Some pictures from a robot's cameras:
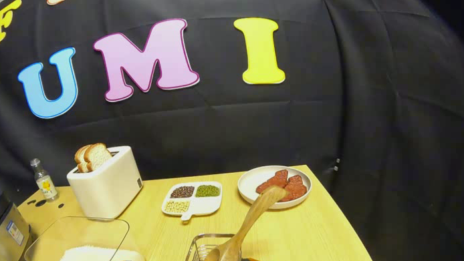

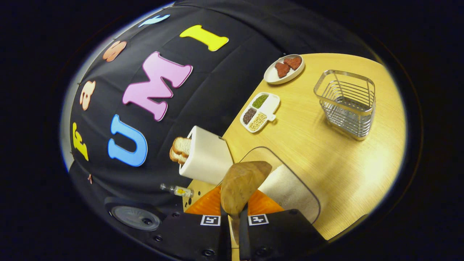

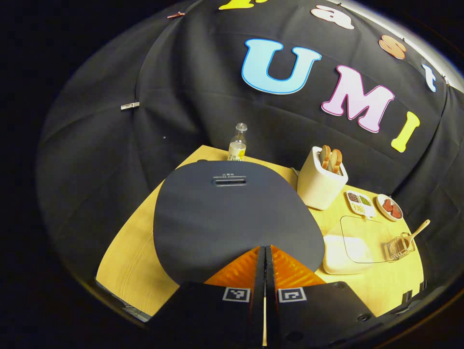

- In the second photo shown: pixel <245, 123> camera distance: 17in
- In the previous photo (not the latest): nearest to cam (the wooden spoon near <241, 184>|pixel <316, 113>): The wooden spoon near <241, 184>
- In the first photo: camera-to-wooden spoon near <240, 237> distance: 11in
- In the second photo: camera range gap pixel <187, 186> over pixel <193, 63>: 7in
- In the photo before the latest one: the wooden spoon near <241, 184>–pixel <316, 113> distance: 10in
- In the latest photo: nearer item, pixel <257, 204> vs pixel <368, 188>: Pixel <257, 204>
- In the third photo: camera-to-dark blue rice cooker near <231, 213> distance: 7in
